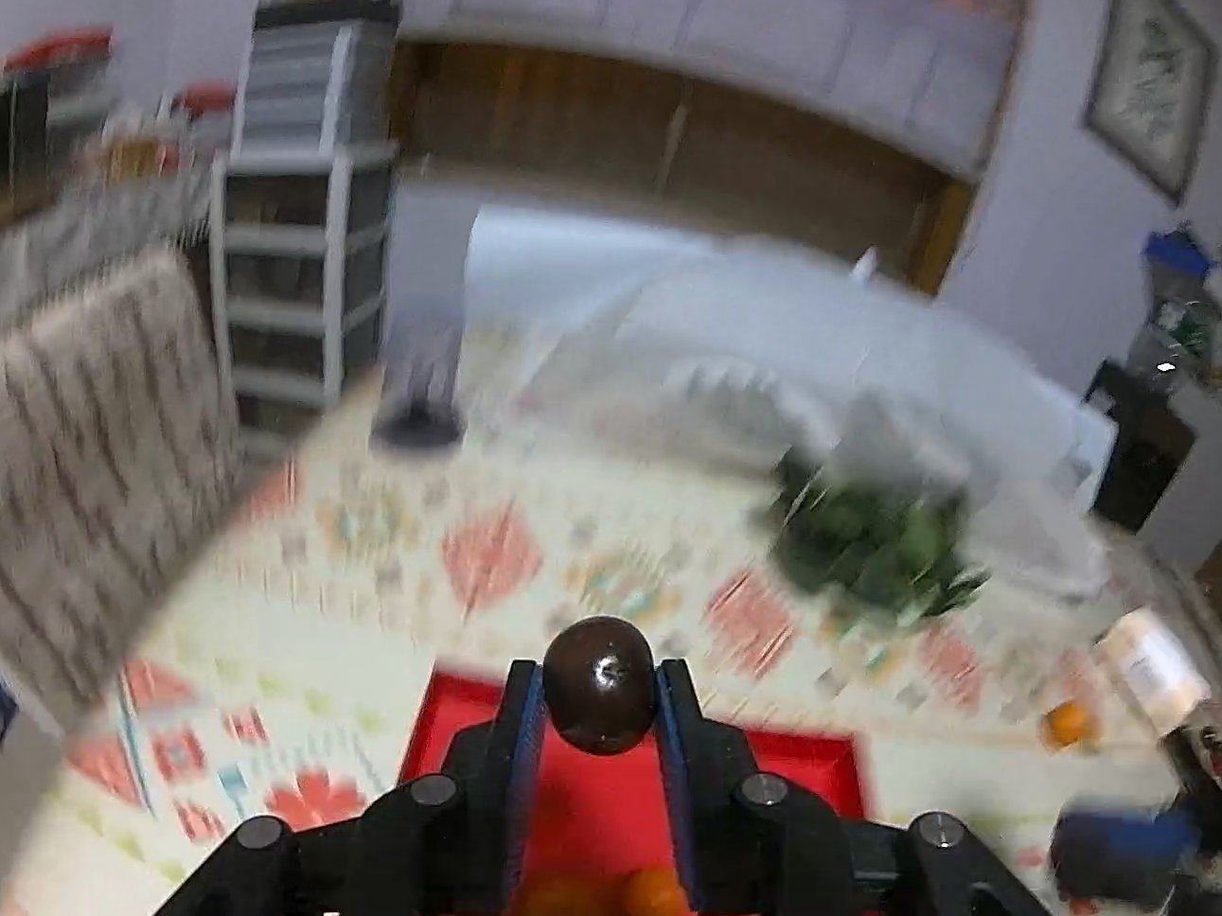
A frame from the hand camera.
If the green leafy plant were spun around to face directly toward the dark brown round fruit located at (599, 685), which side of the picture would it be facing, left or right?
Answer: left
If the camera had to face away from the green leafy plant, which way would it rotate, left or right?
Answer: left
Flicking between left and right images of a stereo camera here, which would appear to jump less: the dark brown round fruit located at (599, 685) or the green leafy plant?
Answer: the green leafy plant
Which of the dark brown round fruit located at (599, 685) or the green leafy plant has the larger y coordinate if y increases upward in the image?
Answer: the green leafy plant
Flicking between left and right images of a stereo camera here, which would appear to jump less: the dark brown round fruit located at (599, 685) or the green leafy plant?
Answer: the green leafy plant
